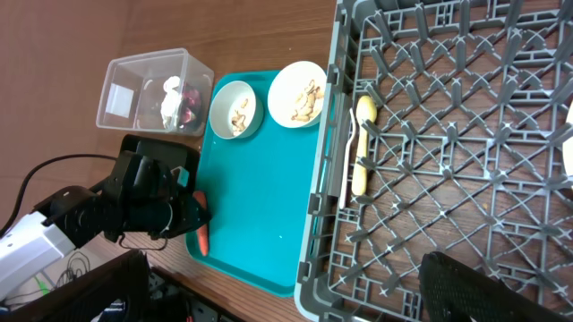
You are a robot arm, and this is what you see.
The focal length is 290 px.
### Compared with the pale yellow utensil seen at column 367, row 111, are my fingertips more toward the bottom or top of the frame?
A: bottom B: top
A

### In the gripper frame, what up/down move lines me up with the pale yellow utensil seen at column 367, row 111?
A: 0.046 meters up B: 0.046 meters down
B

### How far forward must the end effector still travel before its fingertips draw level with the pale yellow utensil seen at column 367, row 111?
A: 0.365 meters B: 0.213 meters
A

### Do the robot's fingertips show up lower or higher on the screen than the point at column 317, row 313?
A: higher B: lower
A

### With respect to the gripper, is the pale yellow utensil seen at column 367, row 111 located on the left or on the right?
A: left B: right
B

